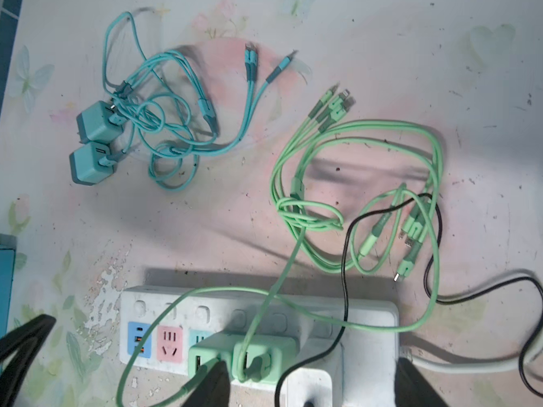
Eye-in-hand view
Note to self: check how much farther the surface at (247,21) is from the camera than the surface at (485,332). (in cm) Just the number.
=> 13.8
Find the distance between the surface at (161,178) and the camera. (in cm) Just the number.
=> 36.1
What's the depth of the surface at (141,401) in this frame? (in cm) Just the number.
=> 34.8
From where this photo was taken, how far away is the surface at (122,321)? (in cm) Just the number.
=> 33.0
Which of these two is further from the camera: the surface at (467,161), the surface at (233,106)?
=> surface at (233,106)
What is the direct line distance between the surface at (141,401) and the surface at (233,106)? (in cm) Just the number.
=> 35.1
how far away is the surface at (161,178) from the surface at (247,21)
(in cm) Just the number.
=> 20.2
